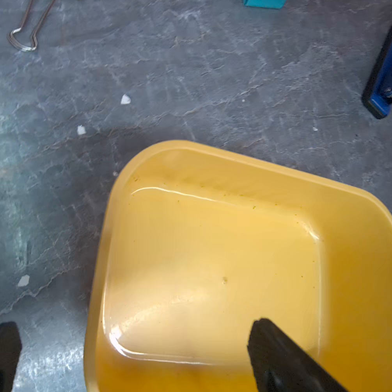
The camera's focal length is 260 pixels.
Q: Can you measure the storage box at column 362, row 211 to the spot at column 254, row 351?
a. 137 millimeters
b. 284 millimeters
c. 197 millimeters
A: c
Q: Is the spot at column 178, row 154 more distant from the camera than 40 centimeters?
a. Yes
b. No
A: b
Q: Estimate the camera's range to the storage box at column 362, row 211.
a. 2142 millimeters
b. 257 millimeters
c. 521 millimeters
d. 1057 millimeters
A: b
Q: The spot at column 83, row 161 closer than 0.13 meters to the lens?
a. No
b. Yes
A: a
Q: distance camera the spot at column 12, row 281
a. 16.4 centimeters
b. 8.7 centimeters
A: a
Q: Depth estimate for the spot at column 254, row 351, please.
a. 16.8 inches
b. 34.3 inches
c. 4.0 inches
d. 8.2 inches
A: c
